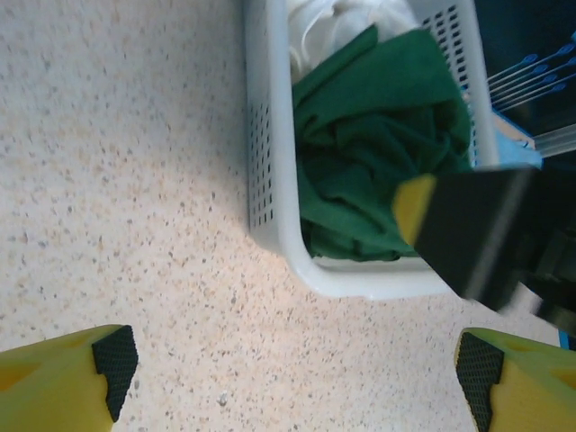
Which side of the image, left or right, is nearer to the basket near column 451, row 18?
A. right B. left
A
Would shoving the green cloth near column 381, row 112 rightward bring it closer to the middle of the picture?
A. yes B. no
B
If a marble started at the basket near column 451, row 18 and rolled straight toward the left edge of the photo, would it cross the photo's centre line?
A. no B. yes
B
